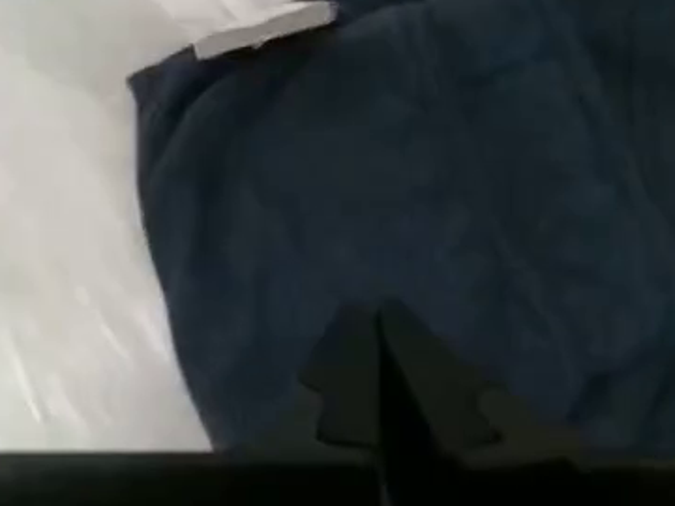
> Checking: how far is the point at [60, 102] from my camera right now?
0.218 m.
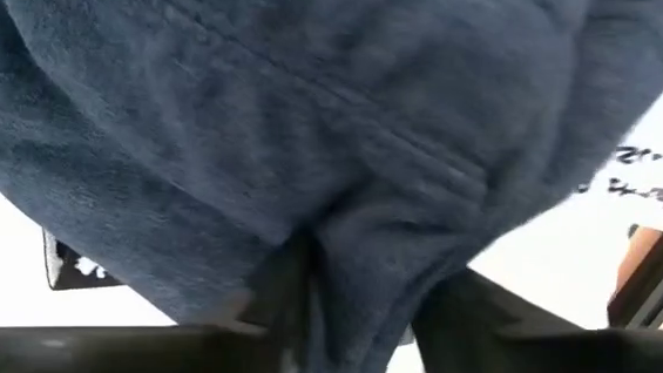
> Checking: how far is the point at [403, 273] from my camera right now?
0.081 m.
